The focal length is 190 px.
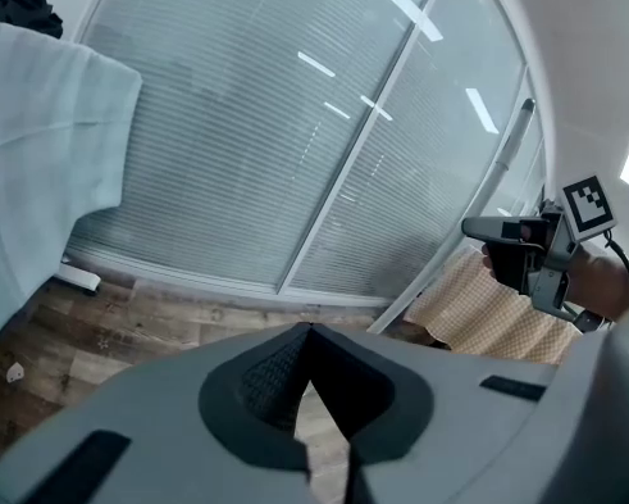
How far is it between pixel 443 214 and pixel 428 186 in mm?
317

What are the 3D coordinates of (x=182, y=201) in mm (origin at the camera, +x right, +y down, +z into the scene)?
(-476, -171, 597)

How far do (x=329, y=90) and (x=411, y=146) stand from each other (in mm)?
474

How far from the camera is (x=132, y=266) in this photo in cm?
62.6

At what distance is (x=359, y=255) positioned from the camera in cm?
106.4

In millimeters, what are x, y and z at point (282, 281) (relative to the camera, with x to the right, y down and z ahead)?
(-159, 149, 958)

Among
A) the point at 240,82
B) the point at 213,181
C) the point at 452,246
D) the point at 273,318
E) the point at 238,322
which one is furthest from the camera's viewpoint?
the point at 273,318

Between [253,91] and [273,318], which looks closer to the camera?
[253,91]

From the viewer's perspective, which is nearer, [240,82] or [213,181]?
[240,82]

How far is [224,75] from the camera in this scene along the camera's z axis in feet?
1.352

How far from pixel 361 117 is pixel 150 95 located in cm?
74.3

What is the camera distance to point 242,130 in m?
0.534

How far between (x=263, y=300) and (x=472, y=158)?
1508mm

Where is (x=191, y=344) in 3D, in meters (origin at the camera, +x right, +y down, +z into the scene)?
(-0.432, 0.341, 0.597)

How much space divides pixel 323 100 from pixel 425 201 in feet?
2.636

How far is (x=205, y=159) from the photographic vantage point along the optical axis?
0.546 m

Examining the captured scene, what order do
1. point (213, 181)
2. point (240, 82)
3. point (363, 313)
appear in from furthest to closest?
point (363, 313) → point (213, 181) → point (240, 82)

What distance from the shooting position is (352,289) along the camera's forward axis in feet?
4.028

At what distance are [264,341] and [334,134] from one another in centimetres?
74.2

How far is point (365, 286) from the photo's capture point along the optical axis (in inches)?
49.70

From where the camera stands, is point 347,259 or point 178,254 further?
point 347,259

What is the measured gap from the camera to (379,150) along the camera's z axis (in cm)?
73.8

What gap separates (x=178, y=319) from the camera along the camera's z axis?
638mm
